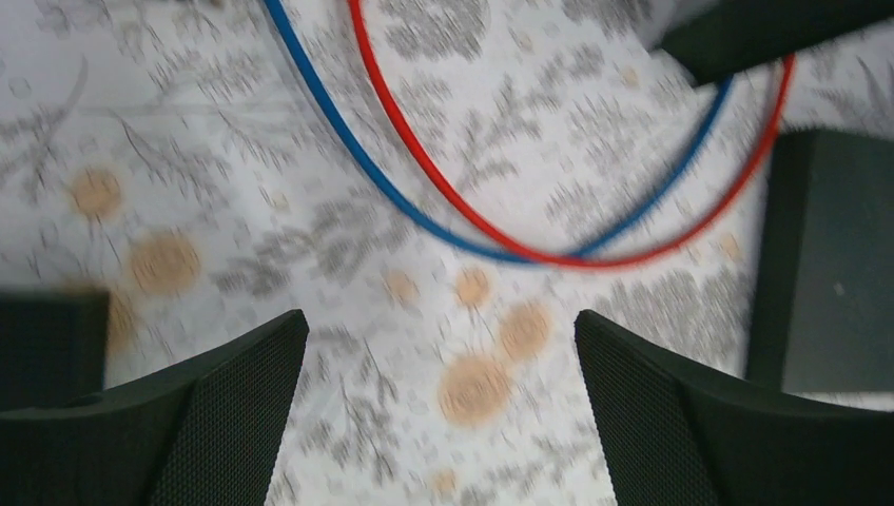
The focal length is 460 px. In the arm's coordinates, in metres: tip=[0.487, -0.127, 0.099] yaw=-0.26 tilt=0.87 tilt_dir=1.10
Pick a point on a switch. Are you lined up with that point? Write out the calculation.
Switch: pixel (833, 274)
Spot straight below the gripper: (405, 291)
Gap right in the image ~ 0.250 m
Gap up in the image ~ 0.008 m
Image right, in the arm's axes = (cos(yaw), sin(yaw)) = (cos(-0.26), sin(-0.26)) = (0.966, -0.257)
Image up, in the arm's axes = (-sin(yaw), cos(yaw)) = (0.257, 0.966)
Move = gap right * image right + gap up * image up = 0.250 * (0.966, -0.257) + 0.008 * (0.257, 0.966) = (0.244, -0.057) m
New position = tip + move = (0.487, -0.127) + (0.244, -0.057) = (0.731, -0.184) m
Length of the move = sqrt(0.244**2 + (-0.057)**2) = 0.251 m
Lined up (within 0.02 m)? 0.251 >= 0.02, so no
